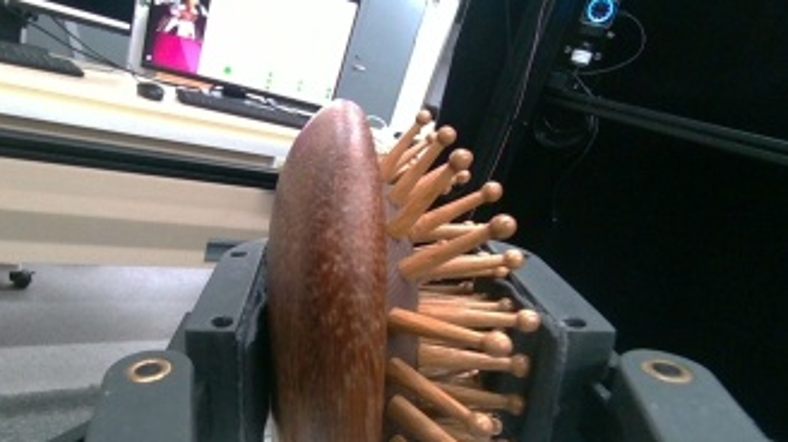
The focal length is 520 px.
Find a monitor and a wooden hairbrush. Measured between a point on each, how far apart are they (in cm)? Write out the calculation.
Monitor: pixel (248, 30), depth ≈ 153.9 cm
Wooden hairbrush: pixel (395, 440), depth ≈ 8.8 cm
Difference in the image plane ≈ 72.8 cm
Depth difference = 153.9 - 8.8 = 145.1 cm
Distance = √(difference in the image plane² + depth difference²) = √(72.8² + 145.1²) = 162.3 cm
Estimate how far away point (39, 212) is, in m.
1.201
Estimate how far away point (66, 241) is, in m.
1.261
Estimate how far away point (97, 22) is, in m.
1.408
